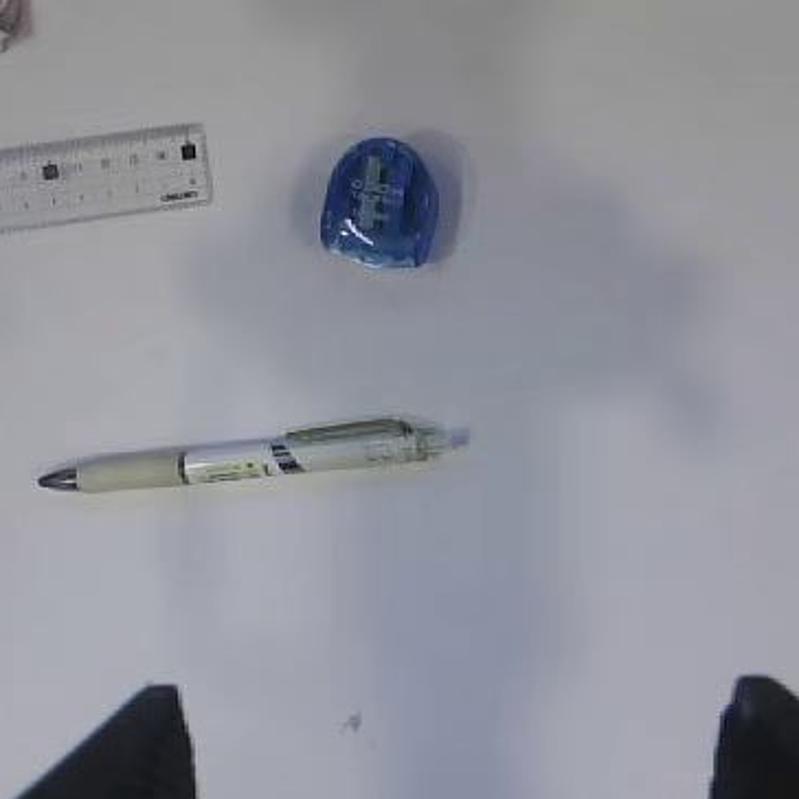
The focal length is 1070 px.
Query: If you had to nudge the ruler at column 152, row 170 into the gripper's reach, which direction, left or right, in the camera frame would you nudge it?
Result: Right
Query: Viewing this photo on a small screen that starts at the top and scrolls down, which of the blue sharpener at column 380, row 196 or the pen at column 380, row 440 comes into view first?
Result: The blue sharpener
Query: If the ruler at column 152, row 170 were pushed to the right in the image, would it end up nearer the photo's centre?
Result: Yes
